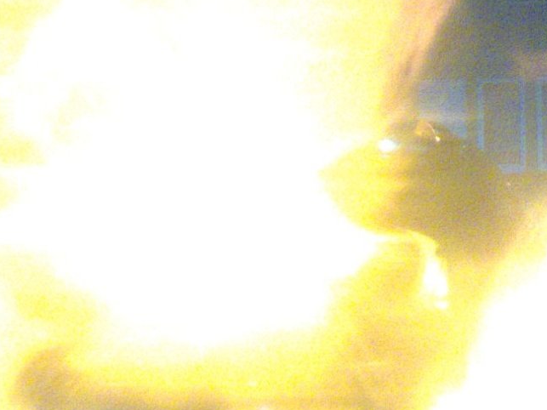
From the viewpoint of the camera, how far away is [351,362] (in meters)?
4.89

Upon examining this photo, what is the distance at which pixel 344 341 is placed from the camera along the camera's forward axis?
16.1 ft

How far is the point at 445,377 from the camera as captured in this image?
495 centimetres

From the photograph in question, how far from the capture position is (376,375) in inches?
193

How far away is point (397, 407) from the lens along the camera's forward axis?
491cm
